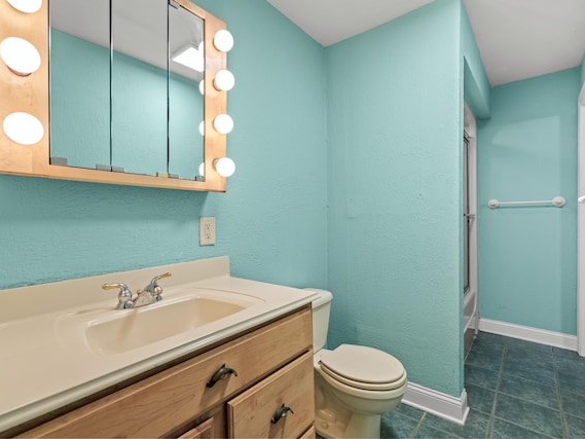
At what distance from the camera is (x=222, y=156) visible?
1422mm

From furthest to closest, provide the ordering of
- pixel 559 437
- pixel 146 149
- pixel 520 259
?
pixel 520 259, pixel 559 437, pixel 146 149

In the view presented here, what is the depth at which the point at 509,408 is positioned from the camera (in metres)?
1.83

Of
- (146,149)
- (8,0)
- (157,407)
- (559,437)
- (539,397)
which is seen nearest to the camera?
(157,407)

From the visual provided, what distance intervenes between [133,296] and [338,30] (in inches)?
79.0

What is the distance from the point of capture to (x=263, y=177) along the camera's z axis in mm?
1723

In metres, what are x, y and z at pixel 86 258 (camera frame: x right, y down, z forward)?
(-0.70, 0.13, 1.02)

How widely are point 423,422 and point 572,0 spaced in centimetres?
253

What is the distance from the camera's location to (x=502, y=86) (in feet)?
9.90

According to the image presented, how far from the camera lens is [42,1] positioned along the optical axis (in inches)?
34.8

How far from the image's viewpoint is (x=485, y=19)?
1993 mm

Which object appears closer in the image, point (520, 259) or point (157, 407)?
point (157, 407)

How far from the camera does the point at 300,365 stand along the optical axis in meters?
1.08

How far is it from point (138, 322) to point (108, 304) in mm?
126

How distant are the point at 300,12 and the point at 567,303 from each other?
3.17m

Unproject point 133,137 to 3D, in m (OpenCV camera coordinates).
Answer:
(-0.60, -0.31, 1.14)

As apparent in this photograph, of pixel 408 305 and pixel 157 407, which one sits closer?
pixel 157 407

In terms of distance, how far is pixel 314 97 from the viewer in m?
2.14

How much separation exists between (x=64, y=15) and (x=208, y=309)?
1.08m

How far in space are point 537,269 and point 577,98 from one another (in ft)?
4.89

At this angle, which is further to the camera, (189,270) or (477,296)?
(477,296)

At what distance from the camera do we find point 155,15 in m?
1.21

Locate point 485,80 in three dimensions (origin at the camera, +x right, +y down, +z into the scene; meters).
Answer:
(1.69, -1.22, 2.77)
